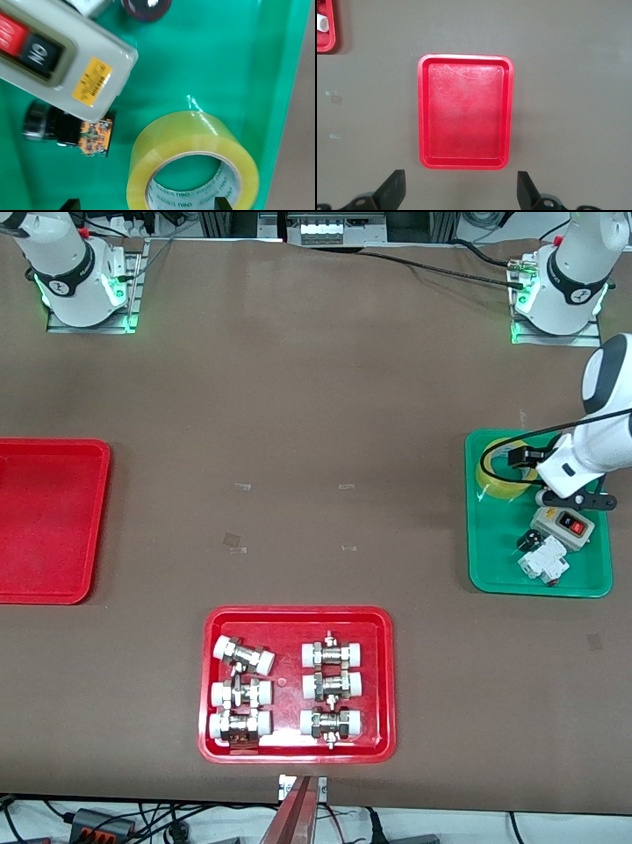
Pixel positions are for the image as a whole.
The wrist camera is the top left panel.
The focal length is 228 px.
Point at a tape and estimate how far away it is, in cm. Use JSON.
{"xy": [193, 175], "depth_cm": 23.6}
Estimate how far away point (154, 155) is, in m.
0.166
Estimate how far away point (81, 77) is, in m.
0.136
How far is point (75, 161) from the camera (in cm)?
21.6
